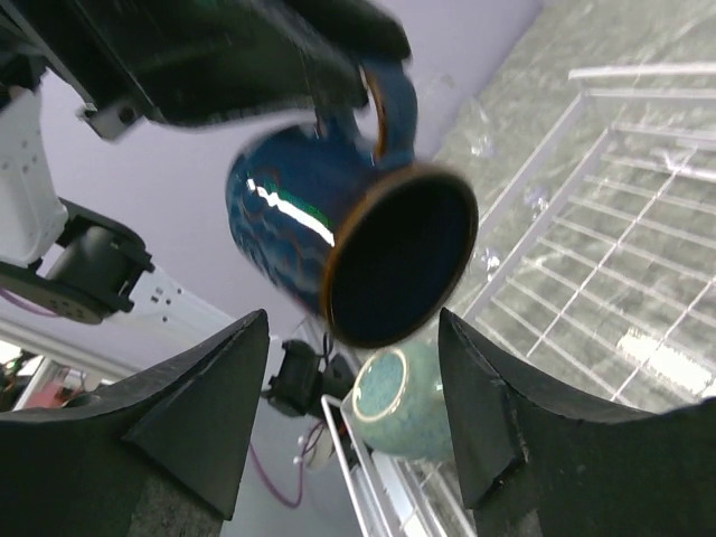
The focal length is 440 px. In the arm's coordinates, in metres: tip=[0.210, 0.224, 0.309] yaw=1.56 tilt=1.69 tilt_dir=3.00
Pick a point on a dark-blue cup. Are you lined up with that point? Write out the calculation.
Dark-blue cup: pixel (359, 228)
Spot straight below the gripper: (350, 320)
Offset right in the image ≈ 0.034 m
Offset up in the image ≈ -0.008 m, after correcting for the viewing angle (in raw pixels, the point is above the landing spot)
Image right, in the arm's axes = (cos(yaw), sin(yaw)) = (cos(1.56), sin(1.56)) = (0.011, 1.000)
Image up, in the arm's axes = (-sin(yaw), cos(yaw)) = (-1.000, 0.011)
Move = offset right × image right + offset up × image up = 0.034 × (0.011, 1.000) + (-0.008) × (-1.000, 0.011) = (0.008, 0.034) m
Target = tip + move = (0.210, 0.224) + (0.008, 0.034) = (0.218, 0.258) m
Length of the move = √(0.008² + 0.034²) = 0.035 m
Lined up (within 0.02 m)? 0.035 ≥ 0.02, so no
